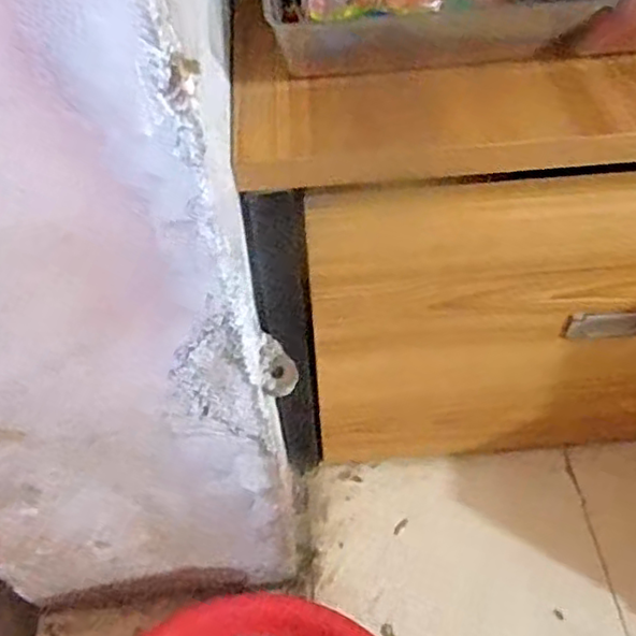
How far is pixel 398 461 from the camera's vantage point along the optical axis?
0.792m

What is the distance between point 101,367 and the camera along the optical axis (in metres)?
0.392

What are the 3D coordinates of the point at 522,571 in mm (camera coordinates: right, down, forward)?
(206, 255, 707)

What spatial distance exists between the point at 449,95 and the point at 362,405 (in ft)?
1.091

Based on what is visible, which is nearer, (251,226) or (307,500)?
(251,226)

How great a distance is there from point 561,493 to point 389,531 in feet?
0.616

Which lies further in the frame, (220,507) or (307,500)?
(307,500)

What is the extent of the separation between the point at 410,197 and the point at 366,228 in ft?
0.137

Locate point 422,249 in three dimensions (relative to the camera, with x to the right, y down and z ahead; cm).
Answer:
(8.1, -5.3, 53.3)

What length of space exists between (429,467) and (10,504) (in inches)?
17.53

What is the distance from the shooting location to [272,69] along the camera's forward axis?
1.645 ft

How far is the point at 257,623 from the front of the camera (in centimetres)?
60.8

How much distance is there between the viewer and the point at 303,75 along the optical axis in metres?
0.495

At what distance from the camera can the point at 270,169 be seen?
446 mm

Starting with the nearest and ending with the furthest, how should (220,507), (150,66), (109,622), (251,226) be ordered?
(150,66), (251,226), (220,507), (109,622)

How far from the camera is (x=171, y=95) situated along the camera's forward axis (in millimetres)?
261

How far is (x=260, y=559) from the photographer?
0.657m

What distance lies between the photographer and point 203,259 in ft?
1.091

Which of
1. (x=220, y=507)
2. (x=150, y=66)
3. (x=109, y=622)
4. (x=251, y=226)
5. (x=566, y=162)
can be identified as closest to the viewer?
(x=150, y=66)

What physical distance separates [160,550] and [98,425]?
0.221 m

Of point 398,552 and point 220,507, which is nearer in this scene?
point 220,507

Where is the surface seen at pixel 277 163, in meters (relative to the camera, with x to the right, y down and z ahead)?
(-0.027, -0.101, 0.447)

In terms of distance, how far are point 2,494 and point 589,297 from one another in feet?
1.586
